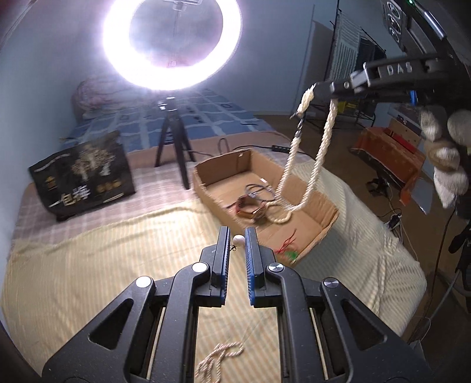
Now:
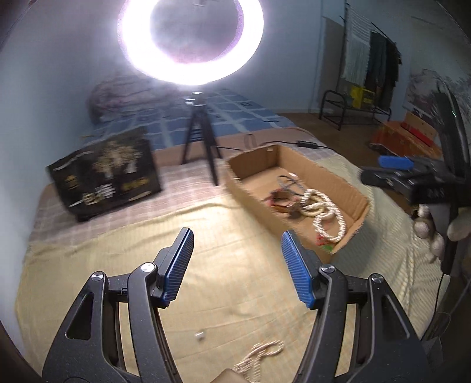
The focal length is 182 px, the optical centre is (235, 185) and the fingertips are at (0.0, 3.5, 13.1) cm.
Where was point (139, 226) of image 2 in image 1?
[113, 227]
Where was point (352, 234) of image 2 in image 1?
[318, 240]
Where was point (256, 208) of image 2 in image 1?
[220, 214]
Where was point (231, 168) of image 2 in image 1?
[198, 174]
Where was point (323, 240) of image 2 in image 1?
[287, 246]
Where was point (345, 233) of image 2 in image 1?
[312, 240]
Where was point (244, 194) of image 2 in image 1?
[210, 200]
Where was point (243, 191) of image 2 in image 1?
[209, 197]
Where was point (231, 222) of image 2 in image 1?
[198, 226]
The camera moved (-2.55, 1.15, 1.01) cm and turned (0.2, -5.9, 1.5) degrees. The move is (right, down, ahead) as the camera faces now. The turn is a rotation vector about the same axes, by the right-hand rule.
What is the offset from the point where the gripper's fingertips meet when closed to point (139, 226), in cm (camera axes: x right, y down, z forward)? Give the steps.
In image 1: (113, 227)
Lens distortion: too large to triangulate
Depth by eye: about 29.6 cm
Right of the camera: about -17.7 cm
Down from the camera: about 7.5 cm
From the fingertips = (right, down, depth) - fingertips = (-17.7, 7.5, 29.6) - (0.0, 3.5, 13.1) = (-17.7, 4.0, 16.5) cm
Between the fingers? no
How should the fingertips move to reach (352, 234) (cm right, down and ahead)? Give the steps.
In image 1: (318, 240)
Lens distortion: too large to triangulate
Depth by eye: about 21.7 cm
Right of the camera: about 17.0 cm
Down from the camera: about 7.1 cm
From the fingertips = (right, down, depth) - fingertips = (17.0, 7.1, 21.7) - (0.0, 3.5, 13.1) = (17.0, 3.6, 8.6) cm
Between the fingers? no
